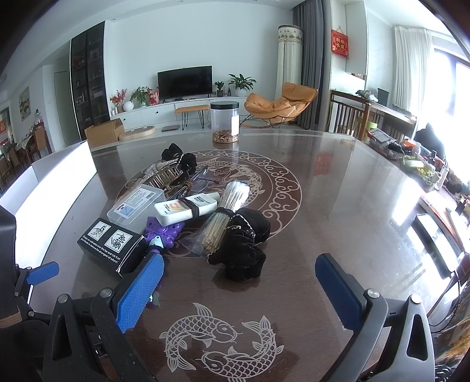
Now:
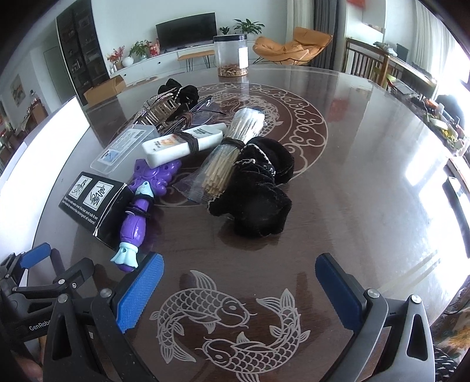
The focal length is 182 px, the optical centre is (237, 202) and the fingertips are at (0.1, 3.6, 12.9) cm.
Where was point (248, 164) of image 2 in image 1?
[235, 229]
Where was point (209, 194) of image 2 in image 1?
[207, 249]
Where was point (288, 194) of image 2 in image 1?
[264, 250]
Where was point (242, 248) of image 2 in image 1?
[231, 288]
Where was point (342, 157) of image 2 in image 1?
[313, 217]
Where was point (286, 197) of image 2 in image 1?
[262, 252]
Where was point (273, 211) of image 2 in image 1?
[253, 262]
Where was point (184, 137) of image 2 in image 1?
[187, 204]
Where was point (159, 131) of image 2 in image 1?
[164, 193]
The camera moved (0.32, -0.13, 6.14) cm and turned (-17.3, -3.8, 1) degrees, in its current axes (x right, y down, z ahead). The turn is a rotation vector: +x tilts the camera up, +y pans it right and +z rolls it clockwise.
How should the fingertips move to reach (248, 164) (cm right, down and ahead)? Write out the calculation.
Same point in image 1: (235, 229)
Lens distortion: small
Corrected for the turn = (235, 229) rotated by (17.3, 3.8, -1) degrees = (247, 174)
Shift in y = 174 − 164 = 10 px
Pixels from centre = 174 − 202 = -28 px
Depth = (focal length × move down − pixels from centre × move ahead) / shift = (182 × (-0.13) − (-28) × 6.14) / 10 = (-23.66 − (-171.92)) / 10 = 148.26 / 10 = 14.8 cm
Right of the camera = (x − centre x) × depth / focal length = (248 − 237) × 14.8 / 182 = 0.9 cm
Down from the camera = (y − centre y) × depth / focal length = (164 − 202) × 14.8 / 182 = -3.1 cm
From the fingertips = (right, down, depth) − fingertips = (0.9, -3.1, 14.8) − (0.1, 3.6, 12.9) = (0.8, -6.7, 1.9) cm
Would the fingertips close on that exact spot? no
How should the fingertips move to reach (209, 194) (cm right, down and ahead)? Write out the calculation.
Same point in image 1: (207, 249)
Lens distortion: too large to triangulate
Estimated depth ≈ 16.3 cm
Right of the camera = (x − centre x) × depth / focal length = (209 − 237) × 16.3 / 182 = -2.5 cm
Down from the camera = (y − centre y) × depth / focal length = (194 − 202) × 16.3 / 182 = -0.7 cm
From the fingertips = (right, down, depth) − fingertips = (-2.5, -0.7, 16.3) − (0.1, 3.6, 12.9) = (-2.6, -4.3, 3.4) cm
Would the fingertips close on that exact spot? no
